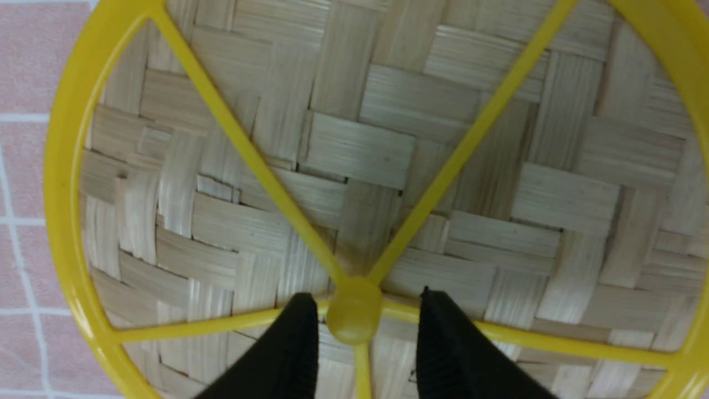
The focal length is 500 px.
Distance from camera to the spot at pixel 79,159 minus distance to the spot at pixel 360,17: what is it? By about 2.8 centimetres.
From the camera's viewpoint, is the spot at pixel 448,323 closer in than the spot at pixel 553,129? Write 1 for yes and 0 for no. 1
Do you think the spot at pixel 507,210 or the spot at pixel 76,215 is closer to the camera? The spot at pixel 507,210 is closer to the camera.
